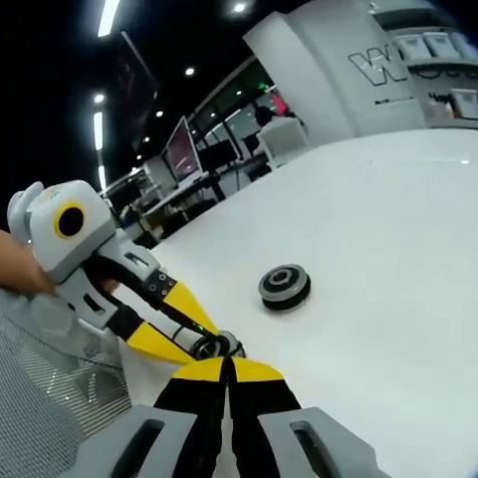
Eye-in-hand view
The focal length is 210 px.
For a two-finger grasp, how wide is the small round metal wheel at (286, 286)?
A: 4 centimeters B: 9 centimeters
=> A
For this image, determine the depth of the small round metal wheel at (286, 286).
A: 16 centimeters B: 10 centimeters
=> A
